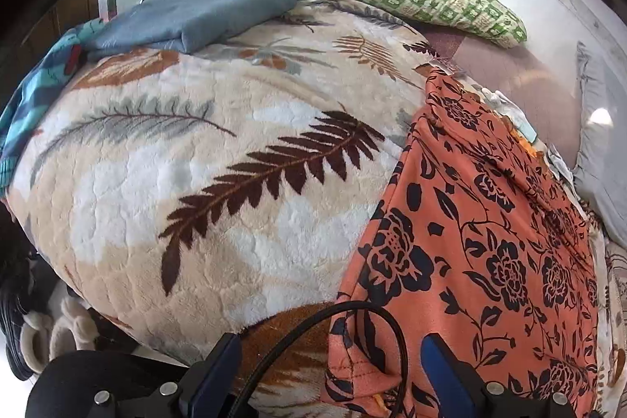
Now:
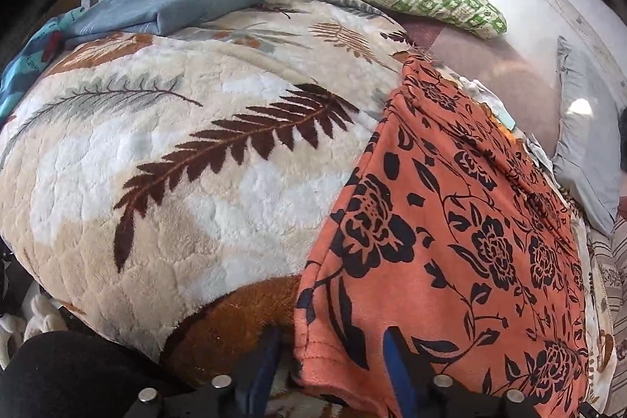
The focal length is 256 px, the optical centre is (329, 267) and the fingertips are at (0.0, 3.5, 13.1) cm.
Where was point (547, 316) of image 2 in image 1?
[557, 334]
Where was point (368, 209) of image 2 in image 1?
[392, 243]
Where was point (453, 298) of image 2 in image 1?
[465, 322]
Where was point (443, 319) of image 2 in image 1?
[454, 341]
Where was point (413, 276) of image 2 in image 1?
[429, 303]
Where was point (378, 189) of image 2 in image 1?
[401, 222]
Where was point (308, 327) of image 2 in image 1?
[348, 351]
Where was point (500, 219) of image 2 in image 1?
[516, 242]
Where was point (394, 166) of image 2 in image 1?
[417, 197]
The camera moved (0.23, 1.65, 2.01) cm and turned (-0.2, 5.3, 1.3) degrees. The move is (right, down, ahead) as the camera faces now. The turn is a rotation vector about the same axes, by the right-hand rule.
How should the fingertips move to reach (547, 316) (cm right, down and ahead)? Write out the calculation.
In image 1: (557, 334)
Lens distortion: too large to triangulate
Estimated depth ≈ 19.7 cm
Right of the camera ≈ 23.5 cm
Down from the camera ≈ 5.2 cm
From the fingertips = (right, down, depth) - fingertips = (23.5, 5.2, 19.7) - (0.0, 3.5, 13.1) = (23.5, 1.7, 6.6) cm
Is that point where the fingertips would close? no
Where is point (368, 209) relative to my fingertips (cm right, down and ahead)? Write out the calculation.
In image 1: (392, 243)
Lens distortion: small
With the camera's turn undone = (392, 243) rotated by (0.2, -5.3, -1.3) degrees = (367, 241)
Parallax in y = 241 - 209 = 32 px
Pixels from centre = 241 - 267 = -26 px
Depth = (focal length × move down - pixels from centre × move ahead) / parallax = (256 × 1.65 - (-26) × 2.01) / 32 = (422.4 - (-52.26)) / 32 = 474.66 / 32 = 14.8 cm
Right of the camera ≈ 2.3 cm
Down from the camera ≈ -3.5 cm
From the fingertips = (right, down, depth) - fingertips = (2.3, -3.5, 14.8) - (0.0, 3.5, 13.1) = (2.3, -7.0, 1.7) cm
Is that point where the fingertips would close? no
